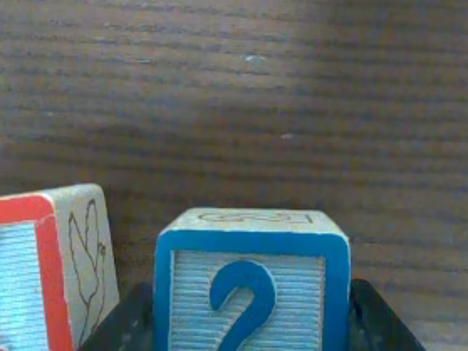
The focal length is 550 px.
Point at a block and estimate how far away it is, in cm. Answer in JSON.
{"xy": [252, 299], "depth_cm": 7.9}
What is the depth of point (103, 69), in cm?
11.5
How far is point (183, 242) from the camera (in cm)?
8.0
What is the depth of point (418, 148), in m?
0.11
